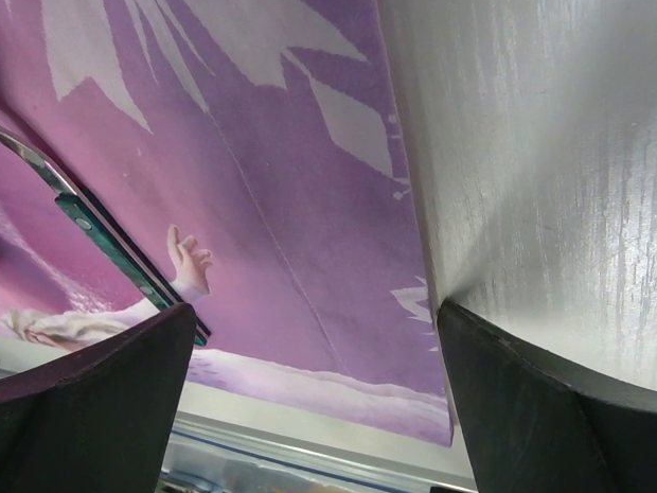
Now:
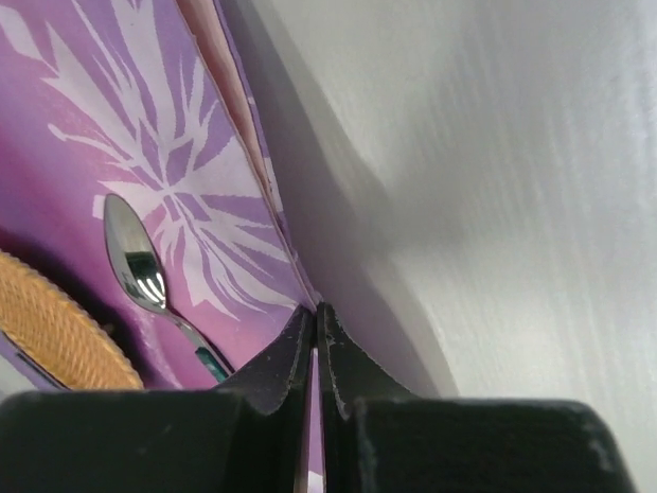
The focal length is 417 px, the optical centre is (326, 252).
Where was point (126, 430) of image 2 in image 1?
on the gripper
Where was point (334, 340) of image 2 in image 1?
on the gripper
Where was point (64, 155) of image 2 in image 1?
out of view
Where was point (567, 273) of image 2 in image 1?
out of view
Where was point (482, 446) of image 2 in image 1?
on the gripper
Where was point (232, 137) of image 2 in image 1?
out of view
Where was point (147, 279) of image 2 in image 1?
out of view
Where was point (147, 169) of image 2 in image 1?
out of view
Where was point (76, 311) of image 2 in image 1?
out of view
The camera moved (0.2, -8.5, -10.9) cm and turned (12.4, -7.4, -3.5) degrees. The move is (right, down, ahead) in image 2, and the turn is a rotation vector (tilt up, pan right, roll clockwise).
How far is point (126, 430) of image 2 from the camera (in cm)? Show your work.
Same point in image 1: it moves with the camera, so can't triangulate
Depth ~ 3.2 cm
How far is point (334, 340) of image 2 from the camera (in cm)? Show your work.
Same point in image 1: it moves with the camera, so can't triangulate
Depth ~ 10.5 cm
